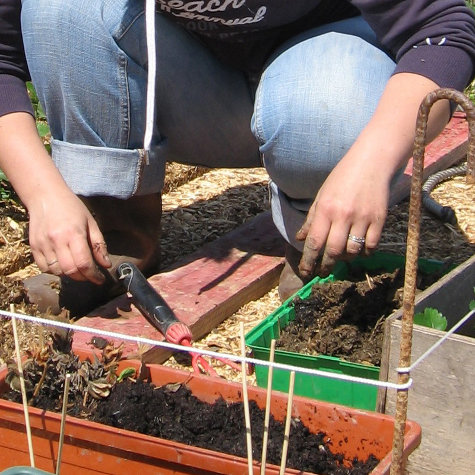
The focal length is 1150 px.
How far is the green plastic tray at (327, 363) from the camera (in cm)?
206.1
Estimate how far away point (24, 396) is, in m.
1.764
